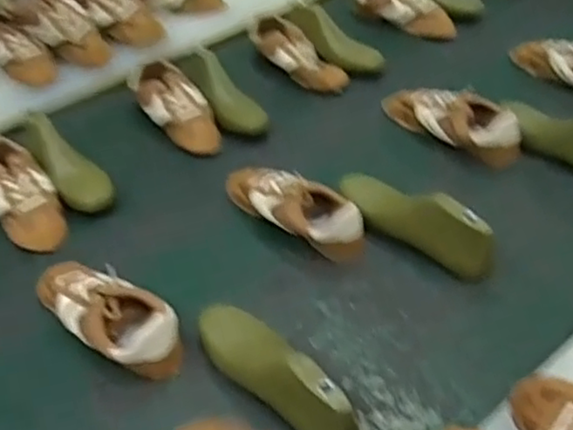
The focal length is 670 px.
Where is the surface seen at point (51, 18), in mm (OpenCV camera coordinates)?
(-400, -335, 1147)

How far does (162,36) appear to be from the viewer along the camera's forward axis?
1227mm

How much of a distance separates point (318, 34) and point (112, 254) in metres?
0.563

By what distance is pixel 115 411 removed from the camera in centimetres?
72.2

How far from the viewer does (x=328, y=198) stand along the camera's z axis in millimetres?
881

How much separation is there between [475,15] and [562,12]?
0.173 m

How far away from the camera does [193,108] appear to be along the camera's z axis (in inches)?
42.04

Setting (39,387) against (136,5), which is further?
(136,5)

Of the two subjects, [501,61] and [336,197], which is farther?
[501,61]

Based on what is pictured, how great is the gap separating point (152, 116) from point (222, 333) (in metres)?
0.481

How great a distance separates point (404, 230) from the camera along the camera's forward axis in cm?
85.0

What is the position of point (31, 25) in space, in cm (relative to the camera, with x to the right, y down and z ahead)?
(-43.5, -32.3, 114.8)

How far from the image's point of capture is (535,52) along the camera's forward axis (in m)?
1.168

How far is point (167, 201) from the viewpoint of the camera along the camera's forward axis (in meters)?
1.004

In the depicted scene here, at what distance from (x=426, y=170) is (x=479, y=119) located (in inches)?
4.54

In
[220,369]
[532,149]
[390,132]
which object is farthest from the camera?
[390,132]

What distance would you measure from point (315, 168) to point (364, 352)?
1.147 feet

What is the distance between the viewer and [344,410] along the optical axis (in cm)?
63.7

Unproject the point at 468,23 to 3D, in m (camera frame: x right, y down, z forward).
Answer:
(0.366, -0.384, 1.367)

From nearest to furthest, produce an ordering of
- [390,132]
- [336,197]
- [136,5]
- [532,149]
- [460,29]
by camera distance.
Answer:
1. [336,197]
2. [532,149]
3. [390,132]
4. [136,5]
5. [460,29]

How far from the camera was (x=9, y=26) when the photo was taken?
1177mm

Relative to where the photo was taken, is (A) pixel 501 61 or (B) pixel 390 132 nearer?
(B) pixel 390 132

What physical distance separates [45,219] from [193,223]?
20.6 centimetres
